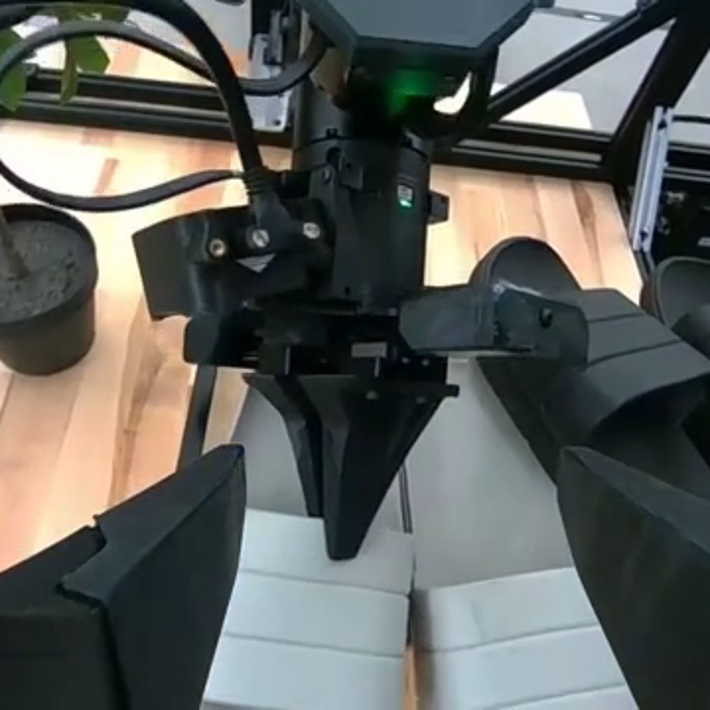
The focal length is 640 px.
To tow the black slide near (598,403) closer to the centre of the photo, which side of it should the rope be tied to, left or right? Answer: left
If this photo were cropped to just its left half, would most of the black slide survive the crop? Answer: no
